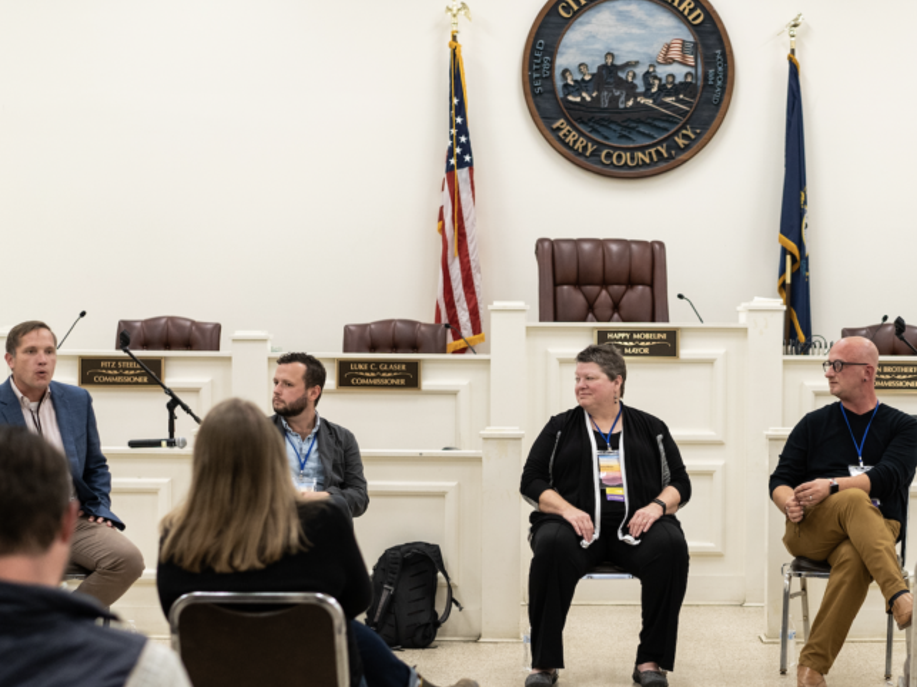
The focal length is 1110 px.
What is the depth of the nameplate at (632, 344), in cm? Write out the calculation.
Endpoints: (596, 342), (678, 342)
True size: about 38.4 cm
Size in pixels = 678 - 596 = 82 px
Distance from the camera = focal length * true size / size in pixels = 1110 * 38.4 / 82 = 519.8 cm
